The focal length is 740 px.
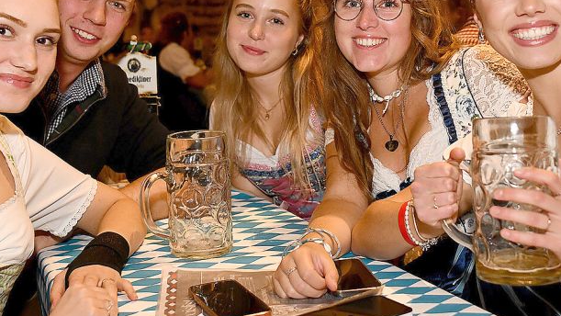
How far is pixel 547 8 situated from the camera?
56.4 inches

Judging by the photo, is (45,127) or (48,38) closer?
(48,38)

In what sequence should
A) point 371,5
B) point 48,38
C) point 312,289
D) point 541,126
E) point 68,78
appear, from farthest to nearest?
point 68,78
point 371,5
point 48,38
point 312,289
point 541,126

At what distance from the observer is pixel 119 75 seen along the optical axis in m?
2.63

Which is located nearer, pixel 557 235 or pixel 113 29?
pixel 557 235

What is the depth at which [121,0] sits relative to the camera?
248 centimetres

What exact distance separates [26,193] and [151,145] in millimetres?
950

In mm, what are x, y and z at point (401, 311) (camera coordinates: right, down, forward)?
(193, 245, 1166)

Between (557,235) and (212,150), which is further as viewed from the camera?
(212,150)

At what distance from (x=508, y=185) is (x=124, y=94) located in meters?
1.82

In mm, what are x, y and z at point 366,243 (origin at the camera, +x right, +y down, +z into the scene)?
(187, 186, 1594)

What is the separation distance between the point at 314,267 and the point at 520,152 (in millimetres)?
438

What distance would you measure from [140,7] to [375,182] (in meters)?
8.95

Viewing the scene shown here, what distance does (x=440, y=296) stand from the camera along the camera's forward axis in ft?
4.21

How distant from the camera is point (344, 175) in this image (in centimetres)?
200

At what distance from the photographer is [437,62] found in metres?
2.09

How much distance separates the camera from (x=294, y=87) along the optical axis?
266 cm

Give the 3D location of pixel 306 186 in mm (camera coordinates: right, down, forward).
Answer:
(88, 99, 2516)

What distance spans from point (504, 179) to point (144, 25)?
10.3 metres

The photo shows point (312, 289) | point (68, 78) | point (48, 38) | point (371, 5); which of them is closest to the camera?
point (312, 289)

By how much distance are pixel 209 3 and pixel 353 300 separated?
36.2 ft

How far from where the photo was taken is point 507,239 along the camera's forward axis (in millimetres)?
1005

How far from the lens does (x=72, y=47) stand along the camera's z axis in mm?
2412
